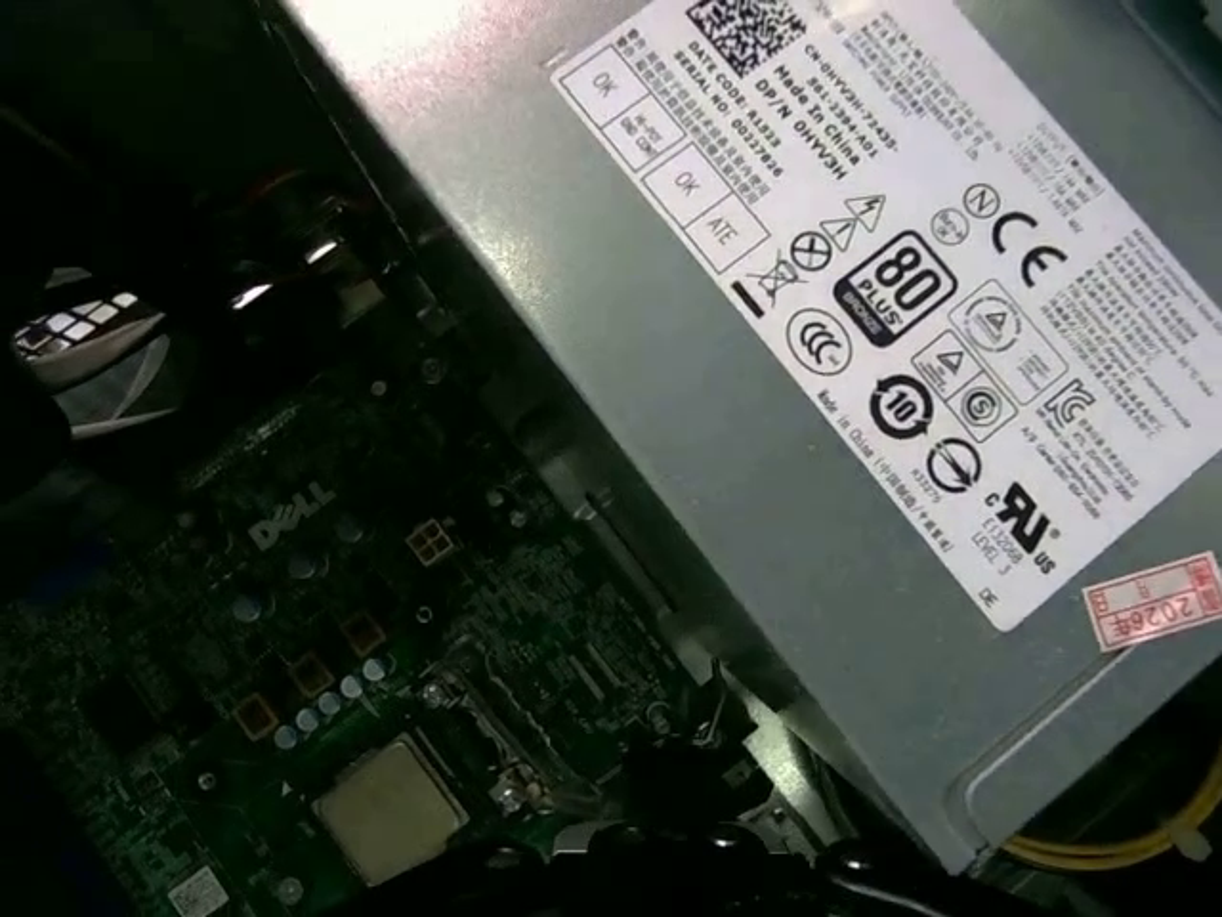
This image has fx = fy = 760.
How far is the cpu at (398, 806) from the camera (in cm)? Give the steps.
Actual size ≈ 3.3 cm
Opposite edges: (341, 848), (442, 776)
Size in the image = √((442 − 341)² + (848 − 776)²) = 124 px
Depth = focal length × actual size / size in the image = 760 × 3.3 / 124 = 20.2 cm
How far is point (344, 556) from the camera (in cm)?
21.8
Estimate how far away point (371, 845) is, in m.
0.20
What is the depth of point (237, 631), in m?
0.21
